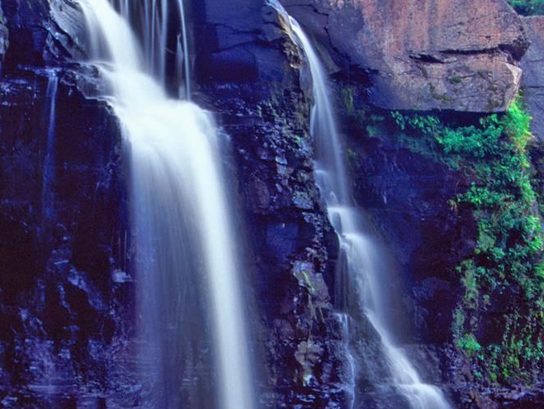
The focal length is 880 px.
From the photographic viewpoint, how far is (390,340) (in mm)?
10312

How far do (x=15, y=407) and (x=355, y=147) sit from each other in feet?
17.7

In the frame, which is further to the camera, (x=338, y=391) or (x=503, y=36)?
(x=503, y=36)

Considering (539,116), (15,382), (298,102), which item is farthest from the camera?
(539,116)

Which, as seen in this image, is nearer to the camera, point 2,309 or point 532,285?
point 2,309

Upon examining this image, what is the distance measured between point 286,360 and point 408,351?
6.77 feet

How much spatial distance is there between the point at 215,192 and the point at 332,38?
3.29 meters

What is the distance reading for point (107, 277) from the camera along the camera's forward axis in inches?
337

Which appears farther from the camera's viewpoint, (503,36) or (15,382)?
(503,36)

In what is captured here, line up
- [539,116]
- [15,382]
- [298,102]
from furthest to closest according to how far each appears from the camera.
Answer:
[539,116] > [298,102] > [15,382]

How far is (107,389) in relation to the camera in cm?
837

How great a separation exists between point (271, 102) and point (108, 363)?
3473 mm

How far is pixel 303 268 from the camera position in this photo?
9193 millimetres

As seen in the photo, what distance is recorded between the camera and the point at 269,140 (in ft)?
31.4

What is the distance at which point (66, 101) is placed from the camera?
8.71 metres

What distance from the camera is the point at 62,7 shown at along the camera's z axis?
9.67 meters

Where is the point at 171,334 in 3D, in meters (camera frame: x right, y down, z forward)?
(-1.01, 1.30, 8.72)

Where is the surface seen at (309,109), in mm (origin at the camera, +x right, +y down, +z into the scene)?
(448, -1113, 10472)

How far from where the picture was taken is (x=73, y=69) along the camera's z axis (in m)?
9.46

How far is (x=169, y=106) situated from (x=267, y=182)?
1469 mm

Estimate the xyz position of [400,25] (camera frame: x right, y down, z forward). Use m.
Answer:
(1.64, -2.27, 11.38)

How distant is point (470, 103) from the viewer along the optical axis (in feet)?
37.0

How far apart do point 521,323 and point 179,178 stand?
4.77 meters
